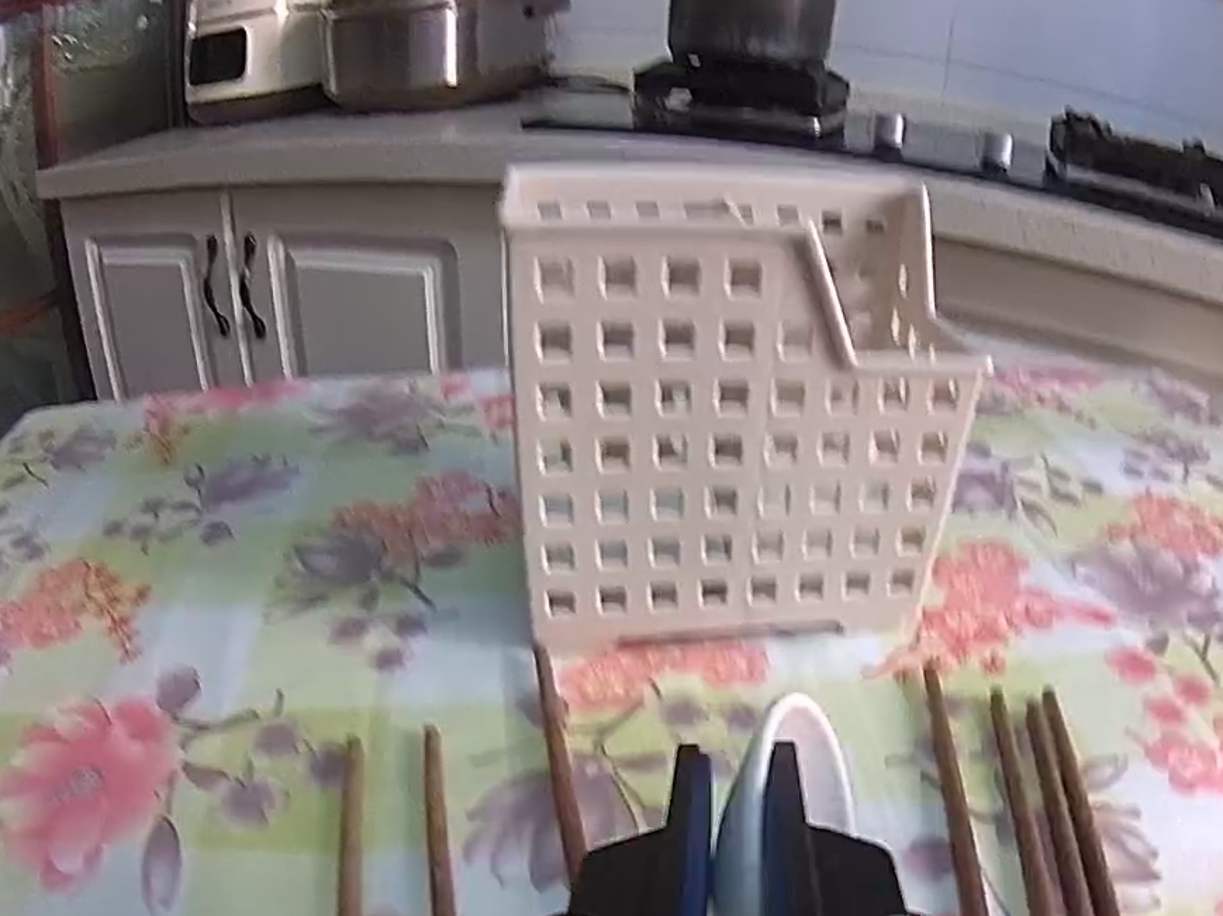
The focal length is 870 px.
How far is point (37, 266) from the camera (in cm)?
101.3
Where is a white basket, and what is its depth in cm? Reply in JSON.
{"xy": [743, 393], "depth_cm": 25.1}
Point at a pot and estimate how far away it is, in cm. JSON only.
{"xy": [462, 24], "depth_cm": 87.9}
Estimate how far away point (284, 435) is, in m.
0.407
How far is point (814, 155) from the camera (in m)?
0.694
